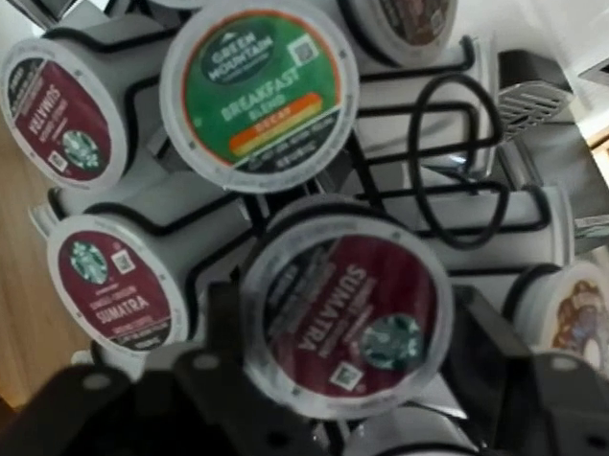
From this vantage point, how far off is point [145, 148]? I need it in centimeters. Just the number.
19.6
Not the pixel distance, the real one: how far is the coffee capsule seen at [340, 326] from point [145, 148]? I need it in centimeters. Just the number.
8.1
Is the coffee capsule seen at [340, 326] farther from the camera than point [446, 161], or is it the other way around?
point [446, 161]
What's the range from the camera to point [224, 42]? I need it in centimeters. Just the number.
16.9
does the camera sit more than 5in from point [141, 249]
yes
